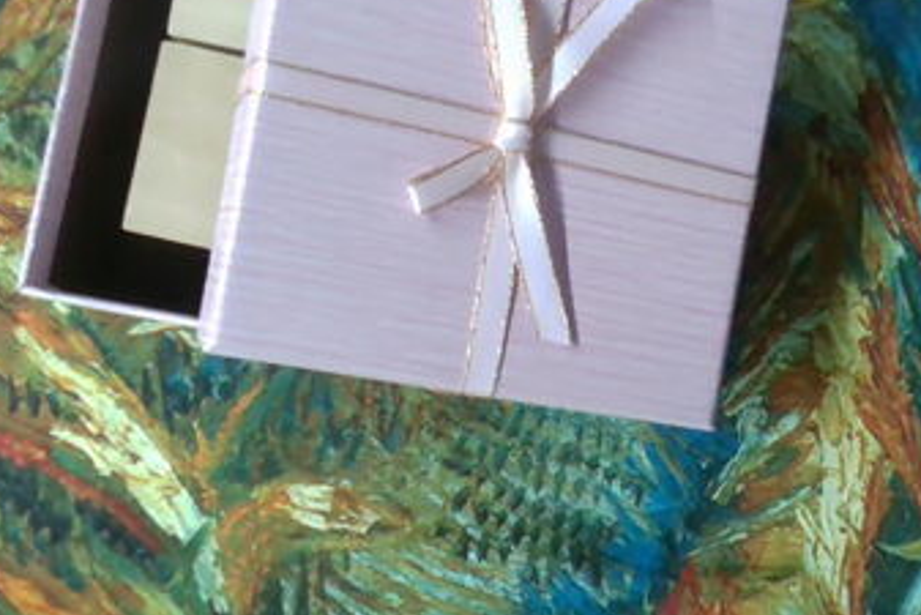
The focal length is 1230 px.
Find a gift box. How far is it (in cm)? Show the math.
Location: (474, 236)
Edge pixels: (73, 51), (753, 174)
Size in the image = √((753 − 73)² + (174 − 51)²) = 691 px
Real size ≈ 20.5 cm
Distance from the camera = focal length × real size ÷ size in the image = 1230 × 20.5 ÷ 691 = 36.5 cm
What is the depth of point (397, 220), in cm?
33.9
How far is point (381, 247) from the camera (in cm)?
33.8
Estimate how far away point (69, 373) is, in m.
0.424
